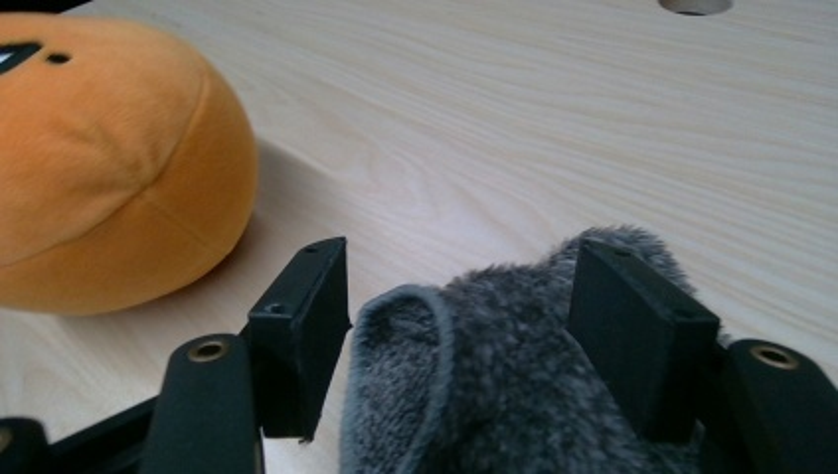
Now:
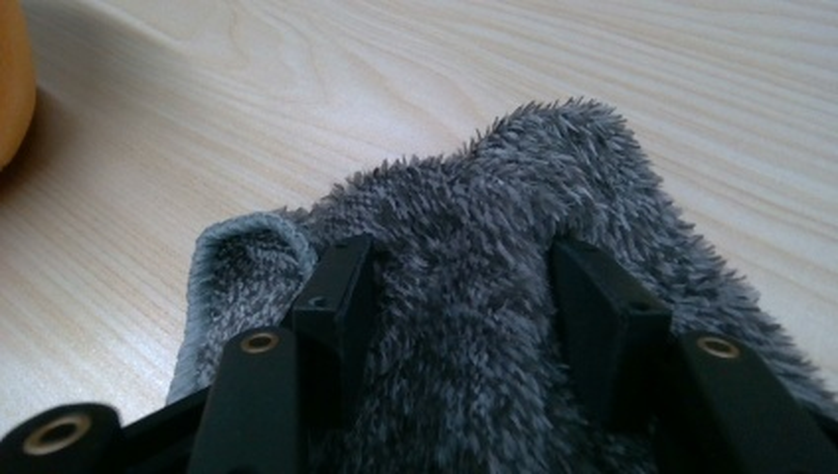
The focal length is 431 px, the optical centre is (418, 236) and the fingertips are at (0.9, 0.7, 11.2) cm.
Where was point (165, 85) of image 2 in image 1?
[324, 202]
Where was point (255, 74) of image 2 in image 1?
[387, 196]
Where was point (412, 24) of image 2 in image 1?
[502, 163]
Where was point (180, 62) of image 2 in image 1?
[334, 186]
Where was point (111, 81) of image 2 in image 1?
[288, 199]
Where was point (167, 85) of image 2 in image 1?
[325, 203]
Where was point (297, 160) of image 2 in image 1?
[417, 261]
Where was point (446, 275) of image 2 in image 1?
[532, 350]
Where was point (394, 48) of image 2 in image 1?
[488, 181]
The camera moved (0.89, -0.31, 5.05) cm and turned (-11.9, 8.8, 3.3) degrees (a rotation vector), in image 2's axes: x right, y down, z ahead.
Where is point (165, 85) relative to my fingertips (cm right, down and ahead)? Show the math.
Same point in image 1: (324, 202)
Lens distortion: small
Without the rotation = (324, 202) rotated by (11.9, -8.8, -3.3) degrees = (241, 113)
Shift in x = 241 - 165 = 76 px
Pixels from centre = 241 - 418 = -177 px
Depth = (focal length × move right - pixels from centre × move ahead) / shift = (431 × 0.89 - (-177) × 5.05) / 76 = (383.59 - (-893.85)) / 76 = 1277.44 / 76 = 16.8 cm
Right of the camera = (x - centre x) × depth / focal length = (165 - 418) × 16.8 / 431 = -9.9 cm
Down from the camera = (y - centre y) × depth / focal length = (85 - 236) × 16.8 / 431 = -5.9 cm
Offset = (right, down, depth) - fingertips = (-9.9, -5.9, 16.8) - (0.9, 0.7, 11.2) = (-10.8, -6.6, 5.6) cm
Is that point where the fingertips would close? no
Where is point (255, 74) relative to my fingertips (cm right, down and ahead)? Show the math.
Same point in image 1: (387, 196)
Lens distortion: small
Without the rotation = (387, 196) rotated by (11.9, -8.8, -3.3) degrees = (311, 104)
Shift in x = 311 - 255 = 56 px
Pixels from centre = 311 - 418 = -107 px
Depth = (focal length × move right - pixels from centre × move ahead) / shift = (431 × 0.89 - (-107) × 5.05) / 56 = (383.59 - (-540.35)) / 56 = 923.94 / 56 = 16.5 cm
Right of the camera = (x - centre x) × depth / focal length = (255 - 418) × 16.5 / 431 = -6.2 cm
Down from the camera = (y - centre y) × depth / focal length = (74 - 236) × 16.5 / 431 = -6.2 cm
Offset = (right, down, depth) - fingertips = (-6.2, -6.2, 16.5) - (0.9, 0.7, 11.2) = (-7.1, -6.9, 5.3) cm
Is that point where the fingertips would close? no
